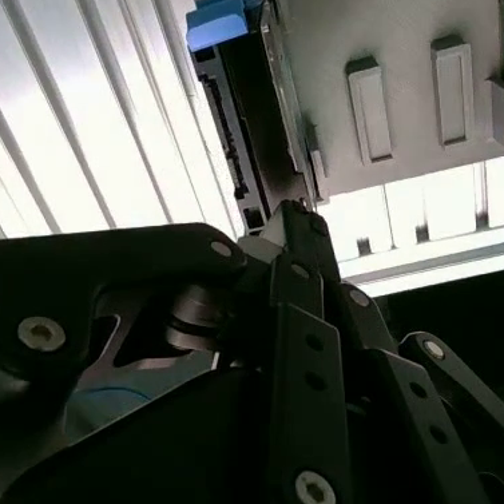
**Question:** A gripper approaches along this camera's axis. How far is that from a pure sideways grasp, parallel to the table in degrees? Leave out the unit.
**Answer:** 60

